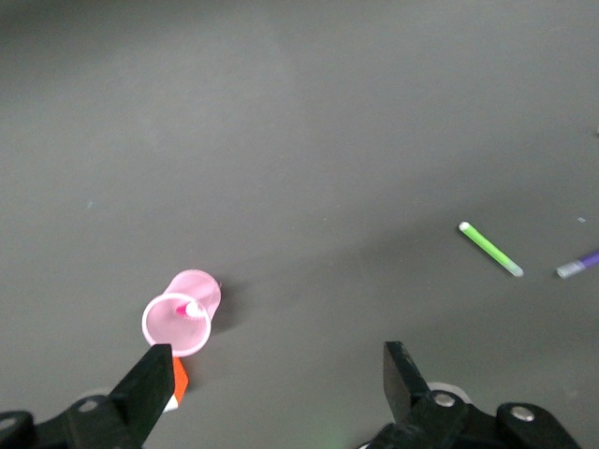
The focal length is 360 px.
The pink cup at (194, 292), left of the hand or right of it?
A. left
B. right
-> A
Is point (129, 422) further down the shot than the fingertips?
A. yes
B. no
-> A
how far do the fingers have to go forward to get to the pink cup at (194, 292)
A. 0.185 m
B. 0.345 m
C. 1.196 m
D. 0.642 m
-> B
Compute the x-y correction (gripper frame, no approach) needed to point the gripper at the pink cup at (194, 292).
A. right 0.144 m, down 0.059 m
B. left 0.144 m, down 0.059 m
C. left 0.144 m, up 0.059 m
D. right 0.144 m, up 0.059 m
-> B
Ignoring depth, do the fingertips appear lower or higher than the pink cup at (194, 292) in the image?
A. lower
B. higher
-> A
